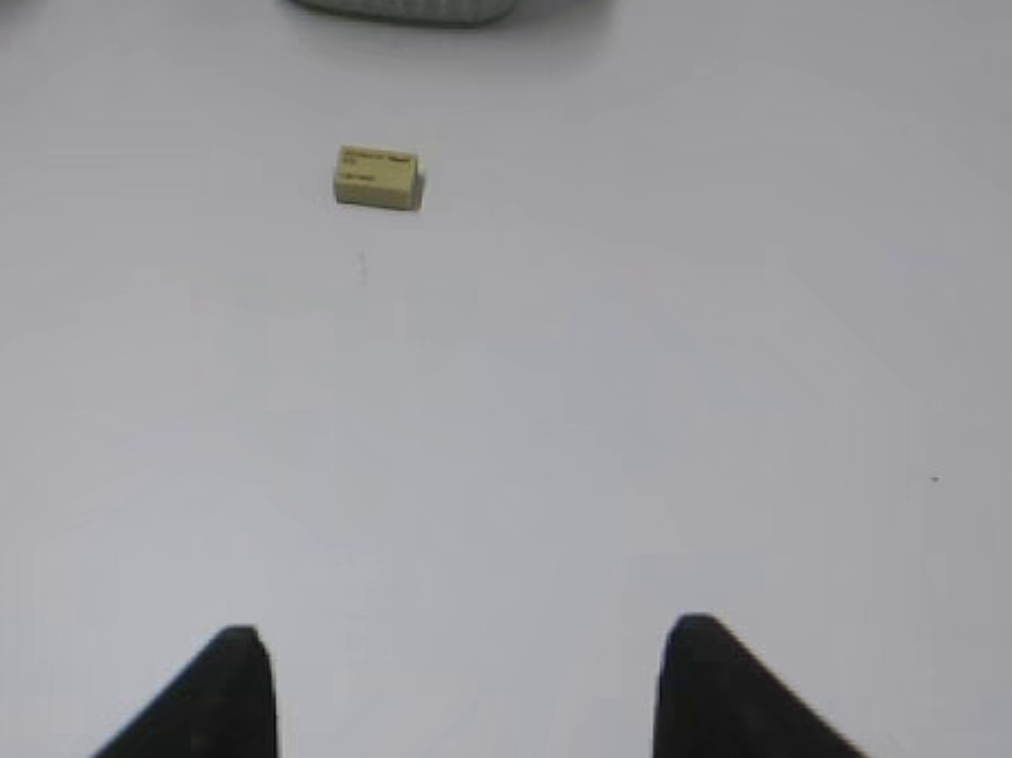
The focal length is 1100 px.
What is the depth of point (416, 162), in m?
0.438
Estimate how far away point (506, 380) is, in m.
0.398
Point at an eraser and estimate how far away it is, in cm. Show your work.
Pixel: (380, 180)
Endpoints: (335, 173), (417, 183)
Size in the image = √((417 − 335)² + (183 − 173)²) = 83 px
Actual size ≈ 3.3 cm
Distance = focal length × actual size ÷ size in the image = 1100 × 3.3 ÷ 83 = 43.7 cm
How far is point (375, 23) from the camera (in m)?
0.495
